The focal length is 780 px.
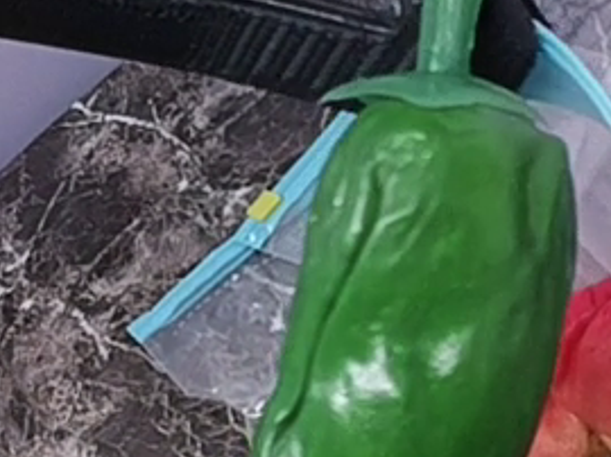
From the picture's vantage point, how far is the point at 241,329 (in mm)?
303

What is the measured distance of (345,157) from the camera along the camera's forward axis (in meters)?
0.067

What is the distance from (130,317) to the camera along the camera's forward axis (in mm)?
347

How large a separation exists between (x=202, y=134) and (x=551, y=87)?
1.135ft

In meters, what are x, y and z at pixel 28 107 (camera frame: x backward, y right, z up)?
(-0.565, -0.212, 0.094)

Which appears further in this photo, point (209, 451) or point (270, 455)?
point (209, 451)

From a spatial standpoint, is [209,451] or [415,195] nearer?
[415,195]

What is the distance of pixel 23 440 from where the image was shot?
1.060ft

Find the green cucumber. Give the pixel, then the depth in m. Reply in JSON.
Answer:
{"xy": [403, 383], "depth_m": 0.062}

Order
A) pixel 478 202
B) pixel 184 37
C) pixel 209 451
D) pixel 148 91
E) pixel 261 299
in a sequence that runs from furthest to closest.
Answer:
pixel 148 91, pixel 261 299, pixel 209 451, pixel 184 37, pixel 478 202

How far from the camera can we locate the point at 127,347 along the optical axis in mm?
334

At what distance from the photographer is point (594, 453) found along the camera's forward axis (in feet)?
0.369

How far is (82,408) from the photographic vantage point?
0.320m

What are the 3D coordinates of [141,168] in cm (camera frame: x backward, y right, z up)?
(-42.9, -9.2, 3.4)

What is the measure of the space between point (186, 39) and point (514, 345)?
0.055 m

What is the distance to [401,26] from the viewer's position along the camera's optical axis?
8.5 cm
